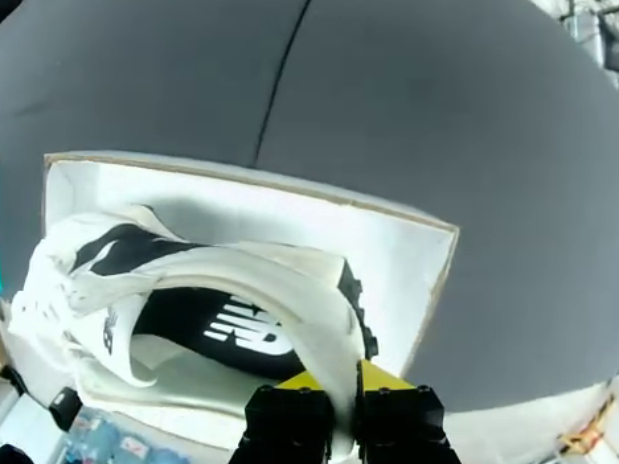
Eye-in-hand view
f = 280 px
Please report the distance between the lens and the surface at (501, 208). In inches, please. Maybe 11.0 inches.
What's the depth to the surface at (257, 163), in inches? Maybe 10.7 inches.
Which is closest to the camera between the surface at (412, 345) and the surface at (226, 131)? It's the surface at (412, 345).
What distance separates the surface at (541, 384) from the camera, in inches? I'd say 13.9 inches.
Determine the distance from the surface at (398, 290) to the surface at (257, 163). In inches, please. 7.1 inches
What's the front-to-back distance from the surface at (398, 290) to the surface at (562, 307), relative to the camera, in inches? Close to 4.6 inches.
